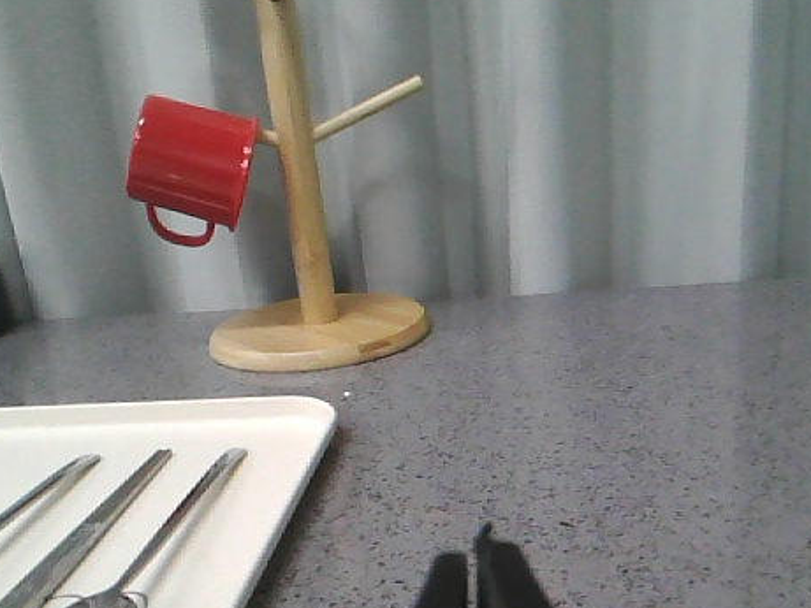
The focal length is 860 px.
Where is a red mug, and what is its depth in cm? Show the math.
Location: (192, 150)
Edges: (129, 160), (245, 188)
Size in pixels = √((245 − 129)² + (188 − 160)²) = 119 px
Physical size ≈ 6.7 cm
Distance from the camera = focal length × physical size ÷ size in pixels = 860 × 6.7 ÷ 119 = 48.4 cm
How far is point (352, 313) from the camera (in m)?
0.608
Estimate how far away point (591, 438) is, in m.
0.415
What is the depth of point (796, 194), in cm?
64.6
